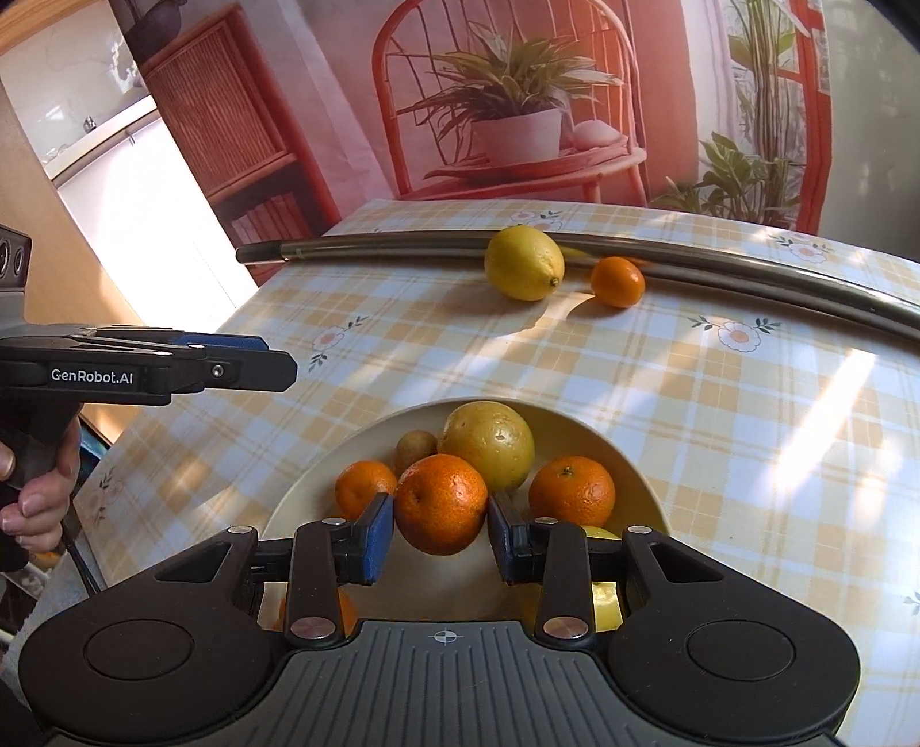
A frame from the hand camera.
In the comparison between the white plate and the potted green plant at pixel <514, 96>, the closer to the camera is the white plate.
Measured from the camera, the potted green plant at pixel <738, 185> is 59.4 cm away.
